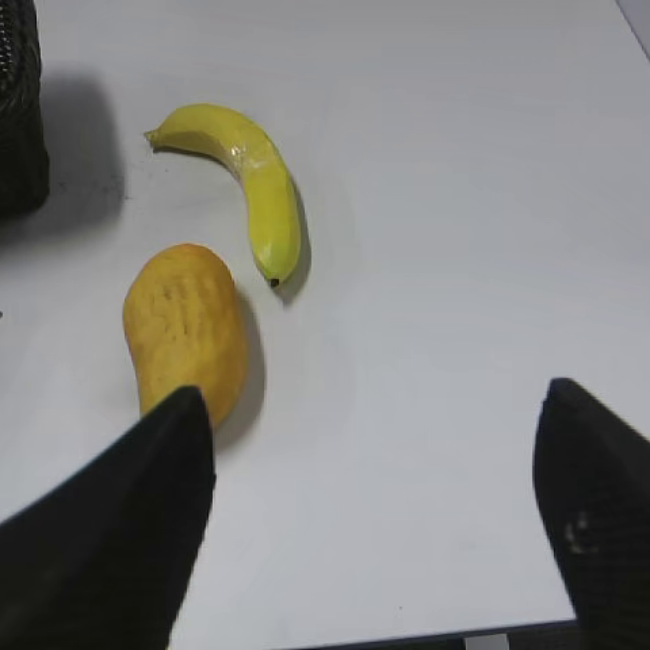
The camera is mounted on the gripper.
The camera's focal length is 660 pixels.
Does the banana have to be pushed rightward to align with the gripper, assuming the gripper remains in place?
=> Yes.
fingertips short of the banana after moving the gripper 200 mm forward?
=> Yes.
